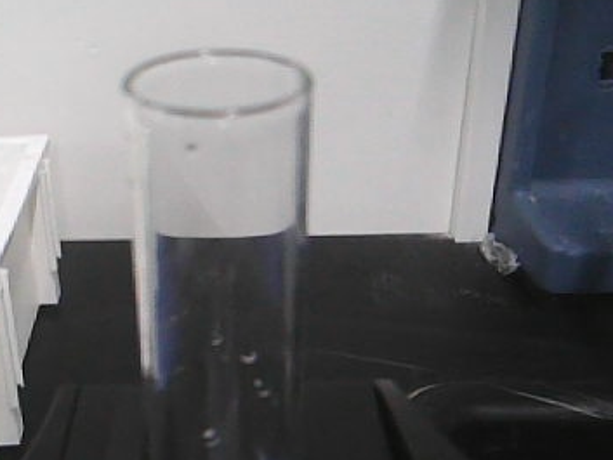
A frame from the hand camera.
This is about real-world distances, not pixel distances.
Pixel (593,269) and pixel (252,306) are 51cm apart.
From the viewpoint of this photo, pixel (252,306) is 9cm away.
Seen from the camera, pixel (70,68) lies at a depth of 59cm.
Depth-wise, of pixel (593,269) and pixel (296,417), the nearer is pixel (296,417).
Of pixel (44,172) and pixel (290,92), the shallower in depth is pixel (290,92).
The camera is separated from pixel (422,275) by 62cm.
